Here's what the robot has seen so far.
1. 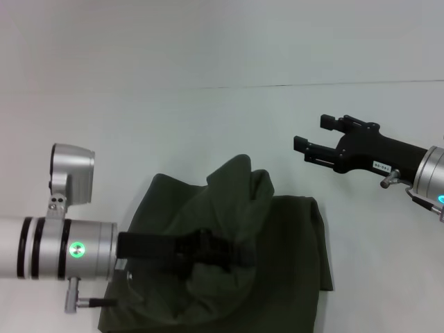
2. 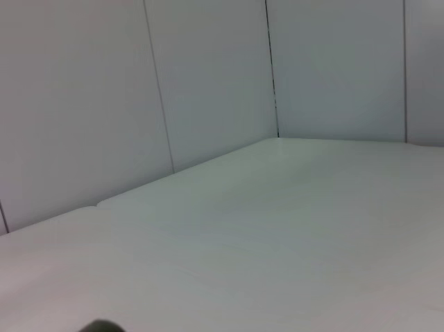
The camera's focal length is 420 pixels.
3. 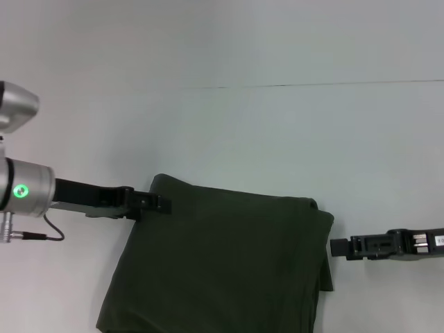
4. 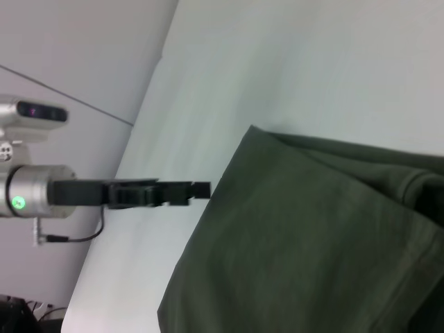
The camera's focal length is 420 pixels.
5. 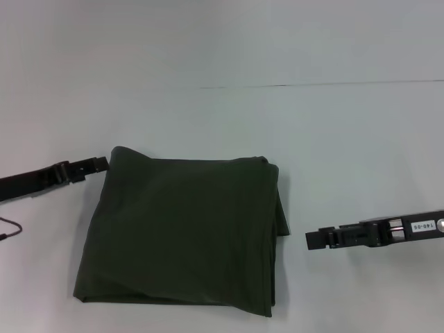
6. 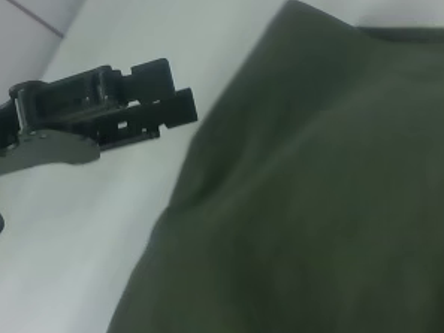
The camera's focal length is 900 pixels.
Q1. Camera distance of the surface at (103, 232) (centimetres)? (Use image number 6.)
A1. 59.0 centimetres

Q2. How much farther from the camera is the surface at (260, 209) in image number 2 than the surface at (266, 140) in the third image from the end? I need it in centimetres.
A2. 24.7 centimetres

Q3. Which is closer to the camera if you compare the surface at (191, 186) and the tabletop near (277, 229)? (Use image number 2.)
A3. the tabletop near (277, 229)

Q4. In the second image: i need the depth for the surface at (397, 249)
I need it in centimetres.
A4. 49.5 centimetres

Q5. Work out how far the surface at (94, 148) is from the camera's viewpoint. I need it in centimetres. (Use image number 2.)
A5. 85.1 centimetres

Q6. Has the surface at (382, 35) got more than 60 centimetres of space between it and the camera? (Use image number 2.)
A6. yes

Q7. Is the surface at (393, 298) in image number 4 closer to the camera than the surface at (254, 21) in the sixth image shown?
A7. yes

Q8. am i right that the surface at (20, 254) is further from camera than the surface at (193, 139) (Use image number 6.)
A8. yes

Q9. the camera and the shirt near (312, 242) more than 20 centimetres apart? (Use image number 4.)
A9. yes

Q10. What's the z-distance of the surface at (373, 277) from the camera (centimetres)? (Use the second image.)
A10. 44.7 centimetres

